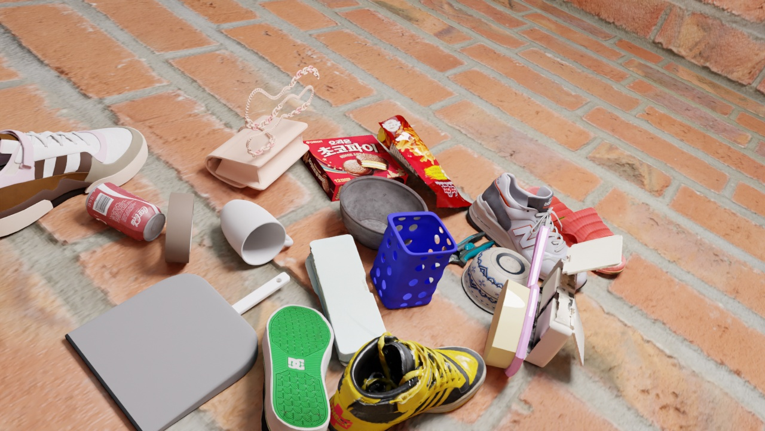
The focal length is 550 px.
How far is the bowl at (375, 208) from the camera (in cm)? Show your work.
Opposite edges: (349, 233), (409, 187)
Physical size ≈ 12.2 cm
Apparent size = √((409 − 349)² + (233 − 187)²) = 76 px
Depth = focal length × physical size ÷ apparent size = 550 × 12.2 ÷ 76 = 88.3 cm
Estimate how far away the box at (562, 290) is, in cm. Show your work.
Opposite edges: (592, 239), (542, 367)
Physical size ≈ 19.1 cm
Apparent size = √((592 − 542)² + (367 − 239)²) = 137 px
Depth = focal length × physical size ÷ apparent size = 550 × 19.1 ÷ 137 = 76.7 cm
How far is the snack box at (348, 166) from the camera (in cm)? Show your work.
Opposite edges: (308, 169), (404, 169)
Physical size ≈ 17.5 cm
Apparent size = 404 − 308 = 96 px
Depth = focal length × physical size ÷ apparent size = 550 × 17.5 ÷ 96 = 100.3 cm
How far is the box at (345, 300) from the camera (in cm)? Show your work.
Opposite edges: (316, 239), (356, 351)
Physical size ≈ 16.2 cm
Apparent size = √((356 − 316)² + (351 − 239)²) = 119 px
Depth = focal length × physical size ÷ apparent size = 550 × 16.2 ÷ 119 = 74.9 cm
